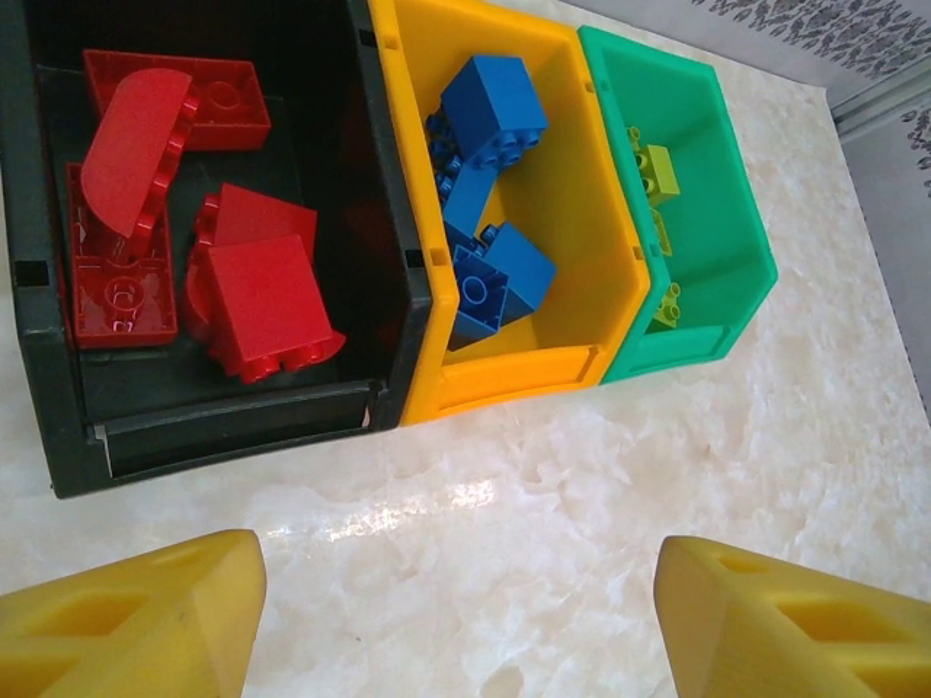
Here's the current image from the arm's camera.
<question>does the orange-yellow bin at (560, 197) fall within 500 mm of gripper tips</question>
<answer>yes</answer>
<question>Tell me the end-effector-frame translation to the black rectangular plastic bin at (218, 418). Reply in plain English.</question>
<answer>The fingertips will meet the black rectangular plastic bin at (218, 418) after a gripper-frame move of 81 mm to the left, 31 mm down and 93 mm forward.</answer>
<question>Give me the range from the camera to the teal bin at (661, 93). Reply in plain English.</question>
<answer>Maybe 343 mm.</answer>
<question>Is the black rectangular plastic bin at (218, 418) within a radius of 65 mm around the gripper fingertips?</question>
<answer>no</answer>
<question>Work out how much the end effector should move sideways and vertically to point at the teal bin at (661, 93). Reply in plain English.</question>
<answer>Adjust 121 mm to the right and 63 mm up.</answer>
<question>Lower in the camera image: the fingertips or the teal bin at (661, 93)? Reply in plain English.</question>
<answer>In the camera image, the fingertips appear lower than the teal bin at (661, 93).</answer>
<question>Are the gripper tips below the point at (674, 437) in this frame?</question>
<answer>Yes.</answer>
